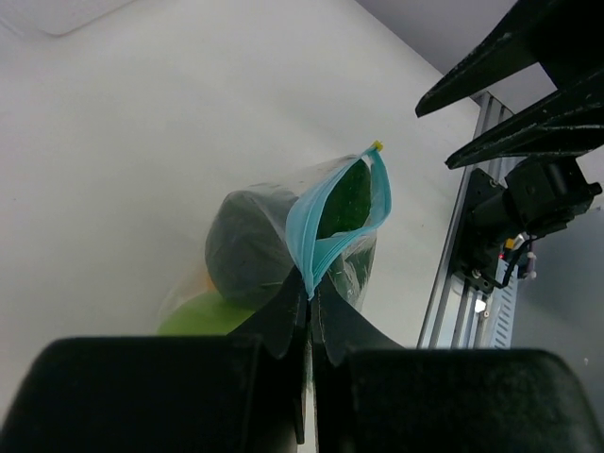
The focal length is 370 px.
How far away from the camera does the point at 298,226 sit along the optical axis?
0.426 feet

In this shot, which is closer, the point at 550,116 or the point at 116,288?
the point at 550,116

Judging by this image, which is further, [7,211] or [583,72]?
[7,211]

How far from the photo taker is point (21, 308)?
0.270 metres

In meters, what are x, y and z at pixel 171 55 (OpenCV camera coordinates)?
(-0.152, -0.193, 0.411)

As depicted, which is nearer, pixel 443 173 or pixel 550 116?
pixel 550 116

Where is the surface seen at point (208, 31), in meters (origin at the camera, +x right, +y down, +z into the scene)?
(-0.121, -0.239, 0.448)

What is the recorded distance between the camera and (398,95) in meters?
0.568

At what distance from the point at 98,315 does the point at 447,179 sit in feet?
1.552

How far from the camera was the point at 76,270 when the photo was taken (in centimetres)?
29.5

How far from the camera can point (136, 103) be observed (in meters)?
0.371

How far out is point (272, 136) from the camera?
43.0 cm

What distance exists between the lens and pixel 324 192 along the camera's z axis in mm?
139

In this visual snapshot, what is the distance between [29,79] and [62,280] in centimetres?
19.3

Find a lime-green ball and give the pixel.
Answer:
[200, 316]

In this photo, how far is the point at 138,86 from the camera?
14.91 inches

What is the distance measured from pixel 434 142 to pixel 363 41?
0.644 ft

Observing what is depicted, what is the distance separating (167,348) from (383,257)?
0.416 meters
